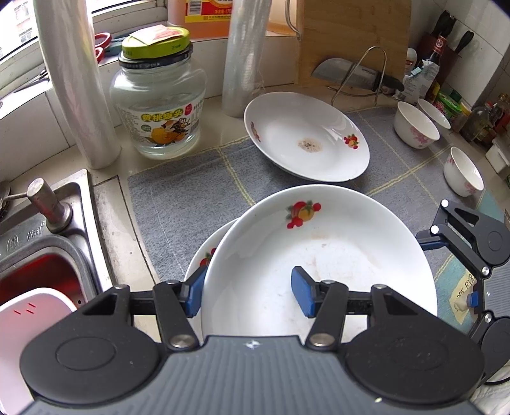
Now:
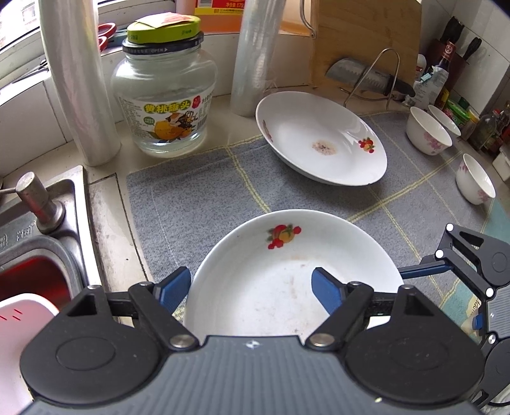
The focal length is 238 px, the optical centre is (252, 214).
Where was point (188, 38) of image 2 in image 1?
[178, 52]
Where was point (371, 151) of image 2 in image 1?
[355, 147]
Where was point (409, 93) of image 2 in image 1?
[398, 87]
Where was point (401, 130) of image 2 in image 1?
[389, 125]
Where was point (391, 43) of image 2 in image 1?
[378, 40]
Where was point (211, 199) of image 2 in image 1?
[204, 197]
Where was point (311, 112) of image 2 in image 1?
[298, 111]
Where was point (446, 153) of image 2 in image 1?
[435, 146]
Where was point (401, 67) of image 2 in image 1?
[389, 63]
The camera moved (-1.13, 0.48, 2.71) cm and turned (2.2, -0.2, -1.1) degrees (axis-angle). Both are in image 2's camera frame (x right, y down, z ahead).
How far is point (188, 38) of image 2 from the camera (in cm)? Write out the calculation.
Match in image 1: (178, 52)
Lens distortion: too large to triangulate
Depth by eye ≈ 16.6 cm
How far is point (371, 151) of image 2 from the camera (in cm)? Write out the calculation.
Match in image 1: (355, 147)
Lens distortion: too large to triangulate
Depth by eye ≈ 29.6 cm
